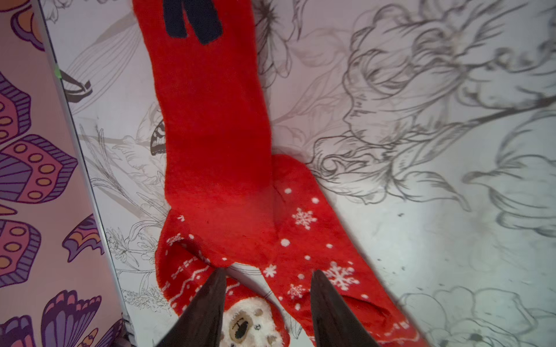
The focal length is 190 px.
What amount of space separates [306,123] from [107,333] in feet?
1.626

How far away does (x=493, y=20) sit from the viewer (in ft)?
0.282

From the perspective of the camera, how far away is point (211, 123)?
0.130 meters

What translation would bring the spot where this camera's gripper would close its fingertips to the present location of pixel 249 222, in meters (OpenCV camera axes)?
(-0.013, -0.018, 0.035)

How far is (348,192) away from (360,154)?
0.025 meters

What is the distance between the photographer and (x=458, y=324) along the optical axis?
13.0cm

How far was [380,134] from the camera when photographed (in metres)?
0.113

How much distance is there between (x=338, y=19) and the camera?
0.103 meters

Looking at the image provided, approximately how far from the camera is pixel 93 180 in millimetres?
212

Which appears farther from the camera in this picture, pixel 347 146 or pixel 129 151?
pixel 129 151

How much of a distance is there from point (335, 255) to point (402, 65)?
115mm

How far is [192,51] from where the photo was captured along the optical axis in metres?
0.114

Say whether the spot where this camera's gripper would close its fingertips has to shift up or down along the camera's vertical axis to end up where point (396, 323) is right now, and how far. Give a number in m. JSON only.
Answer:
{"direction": "down", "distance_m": 0.051}

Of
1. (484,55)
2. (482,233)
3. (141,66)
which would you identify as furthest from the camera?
(141,66)

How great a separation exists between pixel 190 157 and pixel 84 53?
137mm

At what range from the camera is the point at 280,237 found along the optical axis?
0.487 ft

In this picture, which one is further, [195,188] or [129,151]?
[129,151]

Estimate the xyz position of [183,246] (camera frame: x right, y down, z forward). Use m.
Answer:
(-0.081, 0.069, 0.186)

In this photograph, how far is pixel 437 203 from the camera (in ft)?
0.371

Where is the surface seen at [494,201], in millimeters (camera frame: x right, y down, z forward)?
(121, 16, 104)

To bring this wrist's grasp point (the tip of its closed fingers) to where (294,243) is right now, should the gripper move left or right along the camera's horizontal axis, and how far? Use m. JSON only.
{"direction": "right", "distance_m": 0.019}

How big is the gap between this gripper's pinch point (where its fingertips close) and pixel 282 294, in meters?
0.082

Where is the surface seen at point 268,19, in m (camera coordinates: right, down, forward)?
(0.000, -0.083, 0.114)

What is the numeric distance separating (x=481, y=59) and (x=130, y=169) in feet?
0.843

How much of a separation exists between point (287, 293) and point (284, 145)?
0.116 m

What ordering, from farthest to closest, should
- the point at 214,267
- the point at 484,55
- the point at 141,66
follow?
1. the point at 214,267
2. the point at 141,66
3. the point at 484,55
